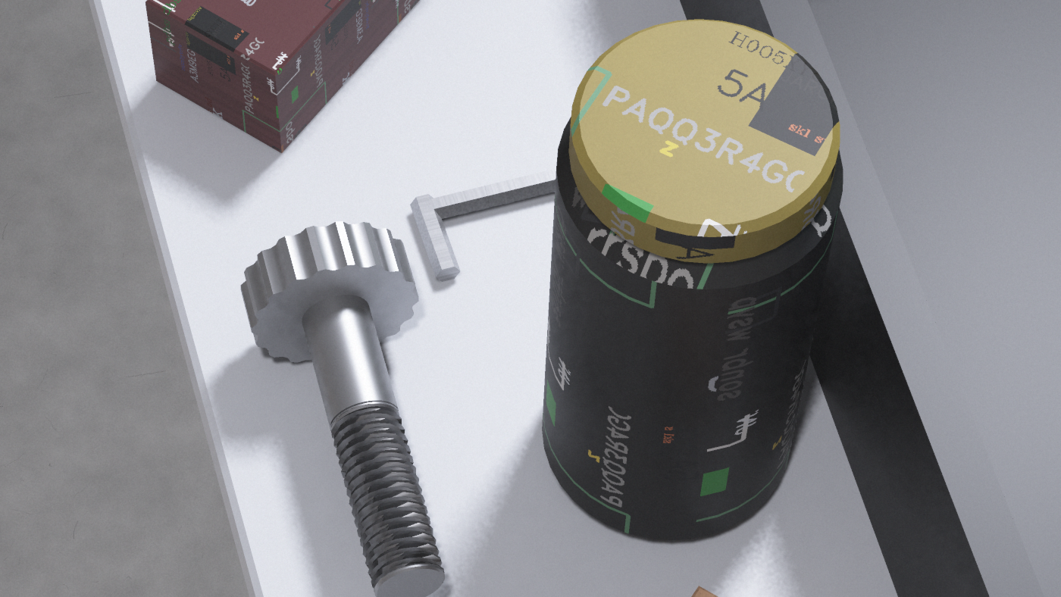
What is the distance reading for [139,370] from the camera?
158.3cm

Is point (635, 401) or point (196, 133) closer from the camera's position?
point (635, 401)

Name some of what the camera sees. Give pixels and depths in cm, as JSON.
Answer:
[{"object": "bolt", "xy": [342, 332], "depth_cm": 78.6}, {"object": "jar", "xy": [686, 274], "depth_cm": 67.8}]

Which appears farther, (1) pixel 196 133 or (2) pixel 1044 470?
(1) pixel 196 133

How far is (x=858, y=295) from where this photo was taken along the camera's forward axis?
76.2cm

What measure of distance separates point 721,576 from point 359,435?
107 mm

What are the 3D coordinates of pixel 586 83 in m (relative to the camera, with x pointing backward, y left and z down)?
(-0.686, -0.014, -0.052)

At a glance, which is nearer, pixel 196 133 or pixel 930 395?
pixel 930 395

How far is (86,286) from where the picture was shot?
161.2 centimetres

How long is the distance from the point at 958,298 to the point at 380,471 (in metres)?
0.18

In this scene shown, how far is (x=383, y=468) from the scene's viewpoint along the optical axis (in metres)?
0.77

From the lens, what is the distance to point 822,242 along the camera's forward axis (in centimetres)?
69.1

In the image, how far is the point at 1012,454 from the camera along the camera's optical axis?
0.81m

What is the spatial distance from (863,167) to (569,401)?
0.336ft

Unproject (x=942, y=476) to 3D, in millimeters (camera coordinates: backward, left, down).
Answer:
(-719, -104, 45)

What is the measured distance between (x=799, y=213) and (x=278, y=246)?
0.18 m

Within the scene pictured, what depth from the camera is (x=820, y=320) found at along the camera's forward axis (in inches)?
31.73

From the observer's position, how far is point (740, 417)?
0.73 meters
